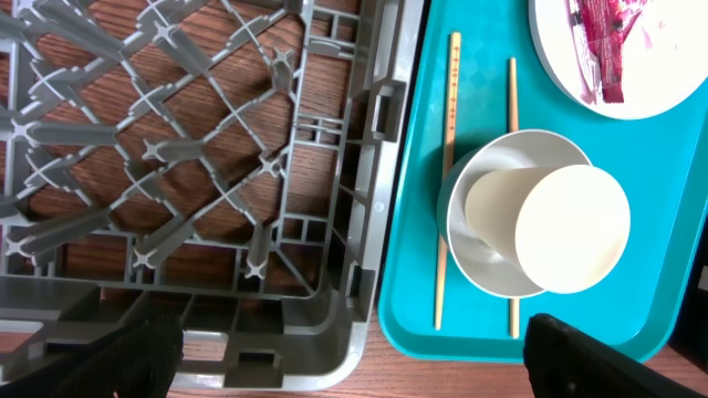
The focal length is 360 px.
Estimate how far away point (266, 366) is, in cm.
19.6
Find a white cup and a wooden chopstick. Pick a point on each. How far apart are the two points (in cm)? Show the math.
White cup: pixel (547, 213), depth ~ 20.4 cm
Wooden chopstick: pixel (456, 38), depth ~ 26.8 cm
Difference in the image plane ~ 13.4 cm
Depth difference = 26.8 - 20.4 = 6.4 cm
Total distance = sqrt(difference in the image plane**2 + depth difference**2) = sqrt(13.4**2 + 6.4**2) = 14.8 cm
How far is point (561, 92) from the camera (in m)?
0.297
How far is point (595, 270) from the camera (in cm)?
21.5
